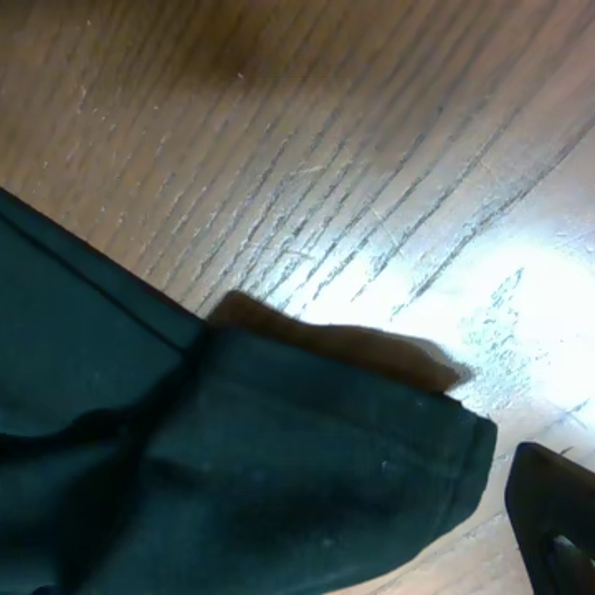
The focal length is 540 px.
**What's the lateral misalignment of the black garment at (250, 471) relative to the jaws?**
right 3mm

**Determine the axial distance between the fingertips and the black garment.**
55mm

